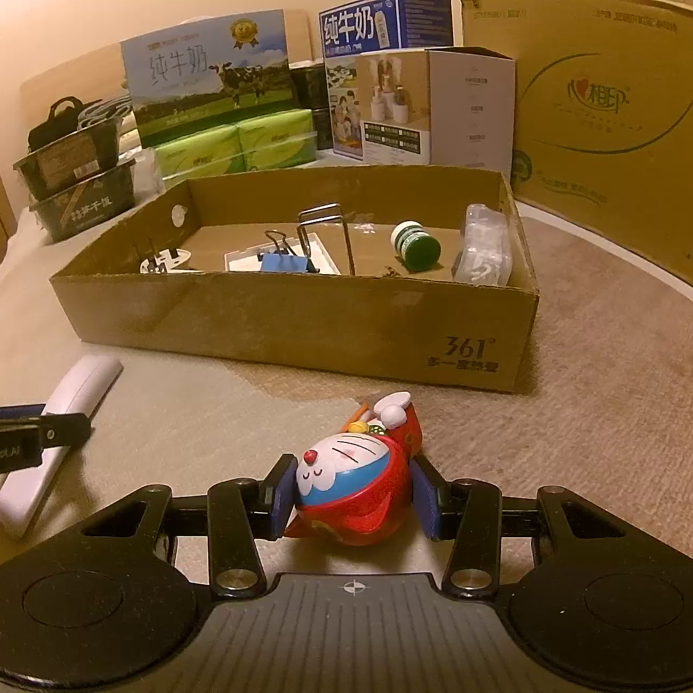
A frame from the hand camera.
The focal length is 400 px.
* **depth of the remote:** 219 millimetres
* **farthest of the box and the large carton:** the large carton
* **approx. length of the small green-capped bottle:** 45 millimetres
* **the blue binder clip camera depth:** 293 millimetres
